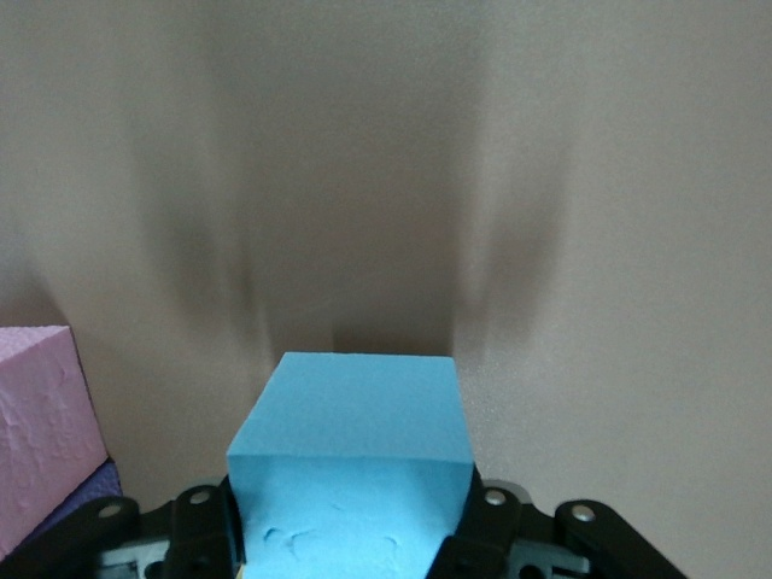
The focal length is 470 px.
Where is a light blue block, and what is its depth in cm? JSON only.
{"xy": [352, 463], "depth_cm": 11.2}
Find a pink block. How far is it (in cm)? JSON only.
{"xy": [52, 446], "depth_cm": 17.4}
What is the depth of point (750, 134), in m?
0.142
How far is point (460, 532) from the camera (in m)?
0.096
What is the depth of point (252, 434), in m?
0.118
